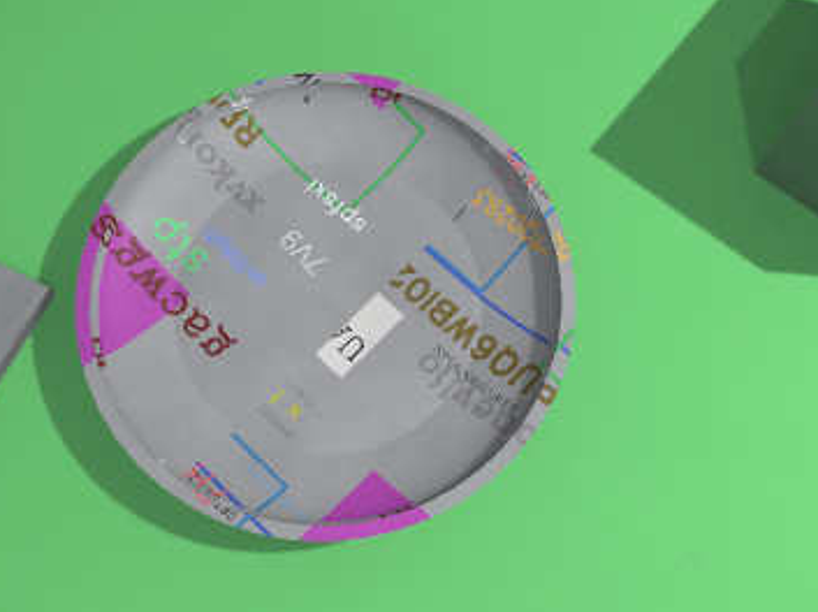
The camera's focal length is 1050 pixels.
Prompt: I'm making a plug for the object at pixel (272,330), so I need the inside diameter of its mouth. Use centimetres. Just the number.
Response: 13.4

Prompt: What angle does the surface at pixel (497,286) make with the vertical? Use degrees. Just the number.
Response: 71

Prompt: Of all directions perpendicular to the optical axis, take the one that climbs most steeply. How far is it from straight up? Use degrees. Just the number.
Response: 70

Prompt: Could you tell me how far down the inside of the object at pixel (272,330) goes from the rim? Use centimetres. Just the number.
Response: 1.3

